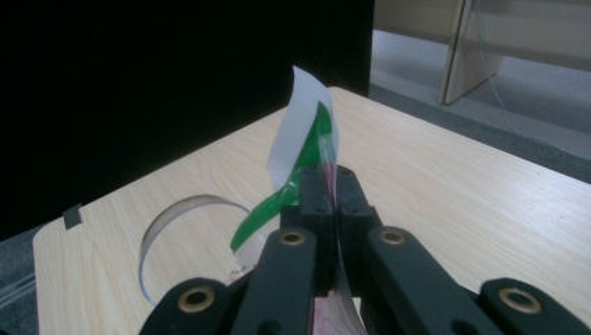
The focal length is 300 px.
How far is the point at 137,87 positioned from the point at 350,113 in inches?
30.15

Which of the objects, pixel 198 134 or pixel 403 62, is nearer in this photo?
pixel 198 134

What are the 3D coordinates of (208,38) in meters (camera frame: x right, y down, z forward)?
(-0.287, -0.435, 1.008)

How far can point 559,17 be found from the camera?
3.536 ft

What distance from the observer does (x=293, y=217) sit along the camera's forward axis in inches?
3.48

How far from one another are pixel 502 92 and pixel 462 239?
145.0cm

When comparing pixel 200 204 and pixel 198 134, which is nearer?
pixel 200 204

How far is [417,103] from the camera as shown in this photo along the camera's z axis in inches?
58.09

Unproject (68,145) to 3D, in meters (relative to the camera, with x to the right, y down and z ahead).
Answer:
(-0.732, -0.073, 0.975)

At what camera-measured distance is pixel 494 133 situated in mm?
1241

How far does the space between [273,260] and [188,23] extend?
1067 millimetres

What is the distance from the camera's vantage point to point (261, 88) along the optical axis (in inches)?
46.66

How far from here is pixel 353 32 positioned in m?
1.209

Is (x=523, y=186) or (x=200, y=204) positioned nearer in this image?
(x=200, y=204)

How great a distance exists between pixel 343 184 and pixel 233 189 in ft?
1.204

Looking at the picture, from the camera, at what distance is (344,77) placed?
131.7 cm

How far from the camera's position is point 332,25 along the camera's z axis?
117.8 cm
